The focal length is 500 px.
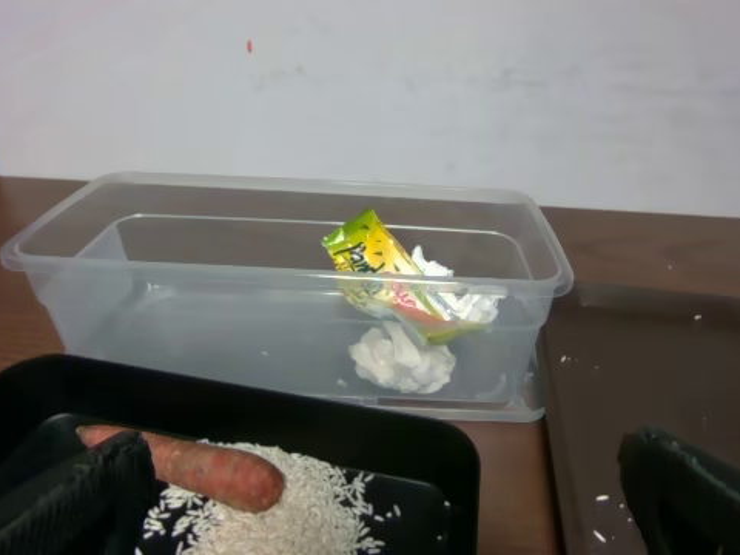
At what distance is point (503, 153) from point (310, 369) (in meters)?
0.38

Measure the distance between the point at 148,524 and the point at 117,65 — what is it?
52.0cm

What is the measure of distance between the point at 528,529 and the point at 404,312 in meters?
0.13

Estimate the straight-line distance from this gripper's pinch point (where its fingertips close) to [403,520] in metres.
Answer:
0.18

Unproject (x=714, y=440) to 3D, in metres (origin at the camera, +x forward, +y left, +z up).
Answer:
(0.300, -0.213, -0.100)

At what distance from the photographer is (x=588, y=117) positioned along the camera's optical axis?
0.55 metres

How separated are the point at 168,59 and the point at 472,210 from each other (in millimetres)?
406

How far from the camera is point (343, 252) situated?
368 mm

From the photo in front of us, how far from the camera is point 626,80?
52.3 cm

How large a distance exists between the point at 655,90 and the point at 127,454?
1.985ft

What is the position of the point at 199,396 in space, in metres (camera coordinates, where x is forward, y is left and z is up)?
(0.289, 0.097, -0.069)

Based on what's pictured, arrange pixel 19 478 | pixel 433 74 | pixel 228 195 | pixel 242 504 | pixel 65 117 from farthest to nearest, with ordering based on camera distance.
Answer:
pixel 65 117, pixel 433 74, pixel 228 195, pixel 19 478, pixel 242 504

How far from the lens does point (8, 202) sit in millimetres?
594

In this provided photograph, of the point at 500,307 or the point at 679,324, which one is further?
the point at 679,324

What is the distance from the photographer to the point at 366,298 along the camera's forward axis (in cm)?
27.2

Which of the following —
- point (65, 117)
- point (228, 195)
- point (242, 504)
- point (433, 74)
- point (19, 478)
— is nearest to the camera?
point (242, 504)

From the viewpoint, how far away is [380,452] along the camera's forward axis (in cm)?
27.5

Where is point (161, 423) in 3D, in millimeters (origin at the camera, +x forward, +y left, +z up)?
(302, 125, -87)

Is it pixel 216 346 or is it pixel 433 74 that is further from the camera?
pixel 433 74

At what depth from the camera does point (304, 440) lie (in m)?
0.28

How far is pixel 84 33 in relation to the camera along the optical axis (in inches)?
22.13

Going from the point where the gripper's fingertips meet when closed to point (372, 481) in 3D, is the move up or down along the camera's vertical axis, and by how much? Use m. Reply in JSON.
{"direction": "down", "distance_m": 0.079}

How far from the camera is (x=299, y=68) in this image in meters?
0.56

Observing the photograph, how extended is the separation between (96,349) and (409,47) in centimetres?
41.9

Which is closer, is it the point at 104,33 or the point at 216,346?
the point at 216,346

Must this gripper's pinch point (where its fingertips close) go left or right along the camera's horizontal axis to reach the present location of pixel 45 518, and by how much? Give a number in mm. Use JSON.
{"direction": "left", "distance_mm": 45}

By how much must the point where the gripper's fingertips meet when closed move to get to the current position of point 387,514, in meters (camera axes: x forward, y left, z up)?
(0.162, -0.007, -0.088)
